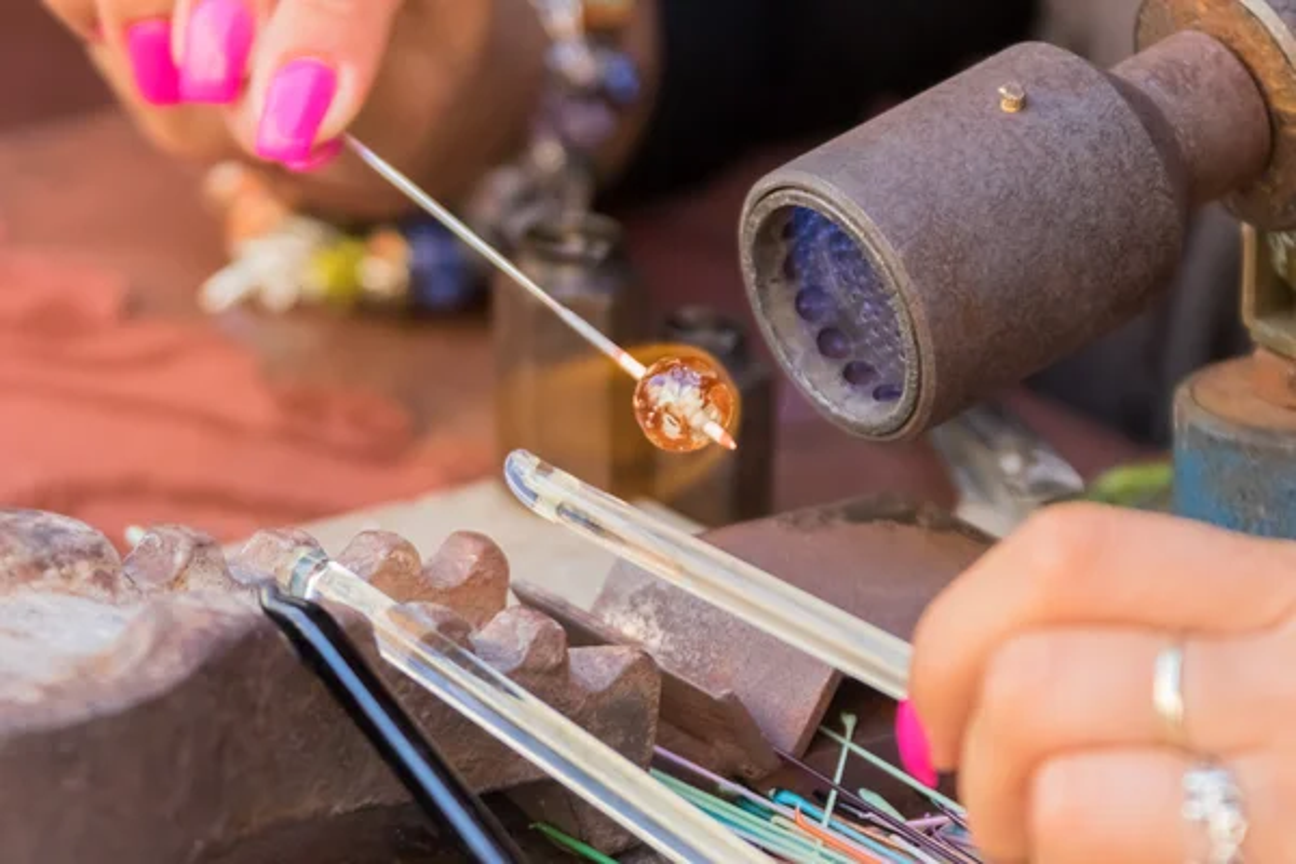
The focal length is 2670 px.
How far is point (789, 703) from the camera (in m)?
0.464
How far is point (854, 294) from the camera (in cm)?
45.6
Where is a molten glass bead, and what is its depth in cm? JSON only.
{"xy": [683, 402], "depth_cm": 49.2}
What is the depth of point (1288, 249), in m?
0.486
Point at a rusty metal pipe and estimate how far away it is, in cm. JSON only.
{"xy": [990, 223], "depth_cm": 43.3}
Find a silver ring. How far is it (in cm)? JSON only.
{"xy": [1169, 694], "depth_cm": 36.3}
